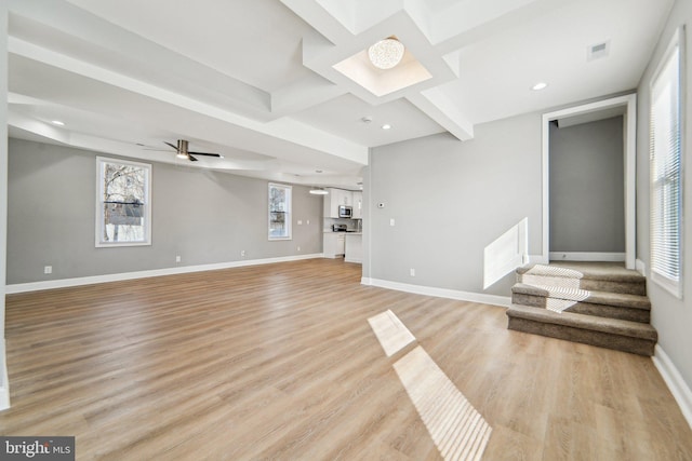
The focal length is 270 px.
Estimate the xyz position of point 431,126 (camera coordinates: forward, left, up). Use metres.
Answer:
(4.25, -1.34, 1.61)

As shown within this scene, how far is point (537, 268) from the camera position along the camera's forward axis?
347 centimetres

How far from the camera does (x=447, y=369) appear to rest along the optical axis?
2.26m

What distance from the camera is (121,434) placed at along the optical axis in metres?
1.52

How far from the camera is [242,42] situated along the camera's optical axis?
2342 mm

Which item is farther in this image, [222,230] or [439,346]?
[222,230]

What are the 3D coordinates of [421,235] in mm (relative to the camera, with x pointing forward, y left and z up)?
(4832, -1326, -95)

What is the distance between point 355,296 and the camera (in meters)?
4.62

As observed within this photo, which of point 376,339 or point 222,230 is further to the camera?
point 222,230

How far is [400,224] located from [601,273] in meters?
2.80

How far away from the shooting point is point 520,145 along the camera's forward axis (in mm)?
3844

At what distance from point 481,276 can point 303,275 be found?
395cm

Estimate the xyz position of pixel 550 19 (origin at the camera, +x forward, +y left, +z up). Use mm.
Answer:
(2082, -1558, 1603)

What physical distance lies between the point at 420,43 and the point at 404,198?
3131 millimetres

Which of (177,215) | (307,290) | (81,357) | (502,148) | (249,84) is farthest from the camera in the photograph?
(177,215)

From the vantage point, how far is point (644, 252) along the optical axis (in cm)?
277

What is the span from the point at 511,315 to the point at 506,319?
0.42 meters

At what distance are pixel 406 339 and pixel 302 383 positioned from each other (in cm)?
125

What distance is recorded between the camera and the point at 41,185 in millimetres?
4902

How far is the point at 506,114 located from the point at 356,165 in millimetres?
2700

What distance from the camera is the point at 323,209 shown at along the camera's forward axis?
10453mm

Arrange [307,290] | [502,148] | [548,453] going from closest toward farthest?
[548,453] → [502,148] → [307,290]

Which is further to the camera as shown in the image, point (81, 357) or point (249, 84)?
point (249, 84)
